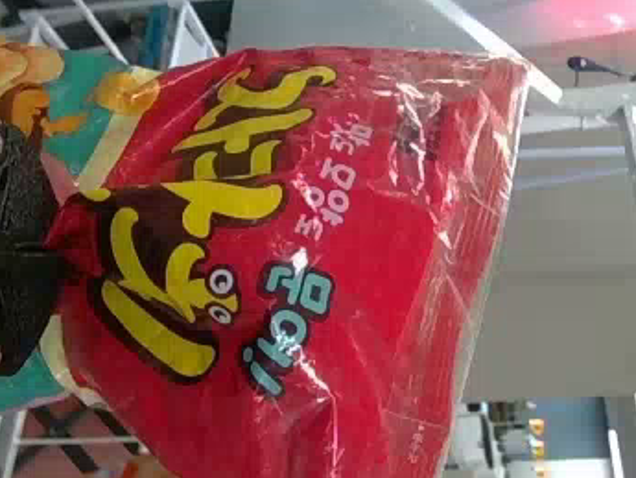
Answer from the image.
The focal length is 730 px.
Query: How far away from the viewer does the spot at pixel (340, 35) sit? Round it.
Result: Roughly 2.07 m.
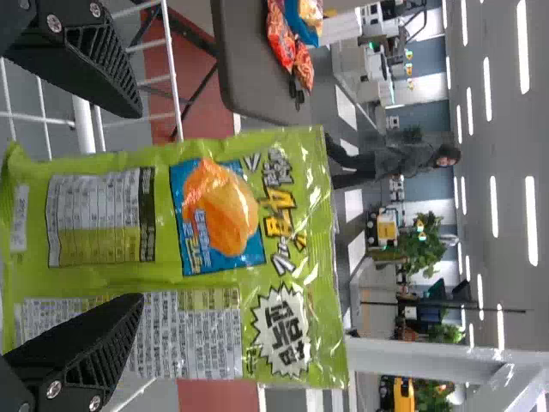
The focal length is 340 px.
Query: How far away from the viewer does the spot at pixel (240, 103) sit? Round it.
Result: Roughly 0.94 m.
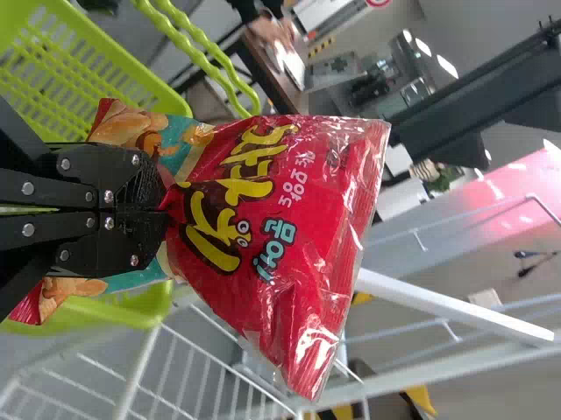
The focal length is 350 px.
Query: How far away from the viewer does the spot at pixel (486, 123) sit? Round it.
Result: Roughly 1.56 m.
